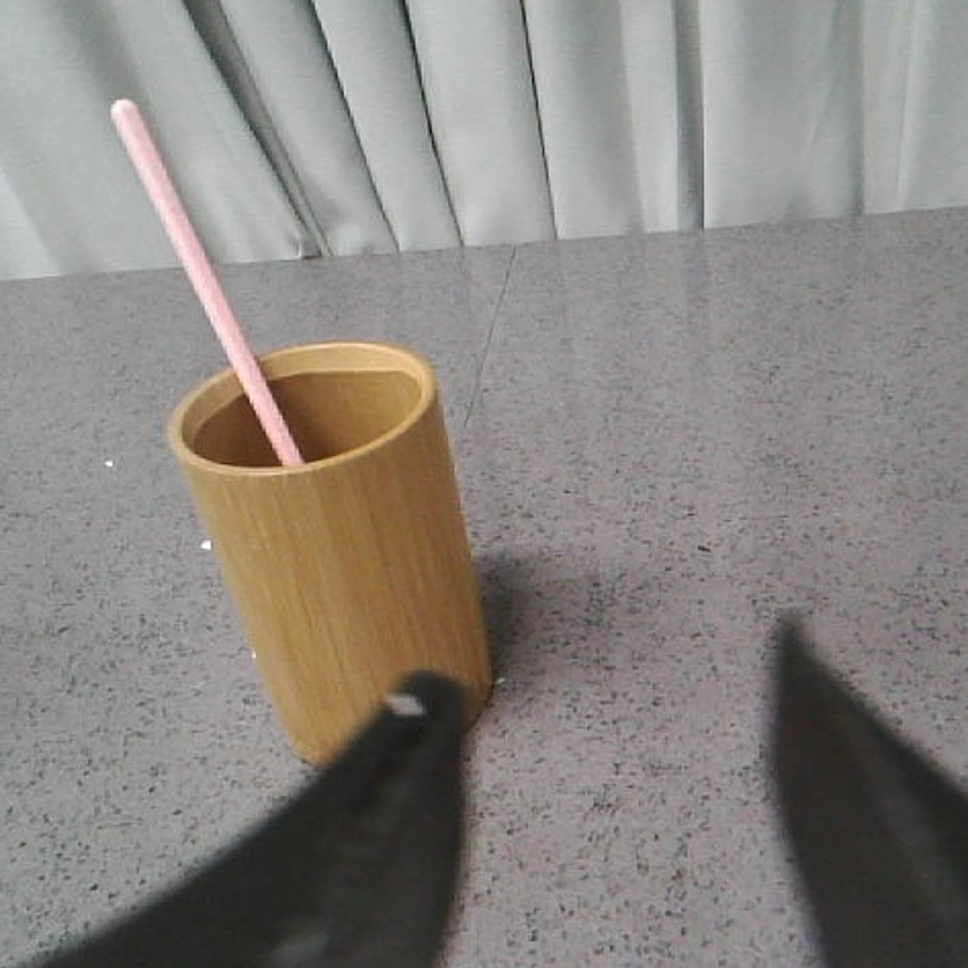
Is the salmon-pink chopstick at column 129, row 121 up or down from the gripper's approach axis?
up
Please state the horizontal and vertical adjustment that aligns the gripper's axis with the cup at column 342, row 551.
left: 7.9 cm / down: 5.9 cm
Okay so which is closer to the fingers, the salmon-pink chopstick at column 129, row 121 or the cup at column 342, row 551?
cup
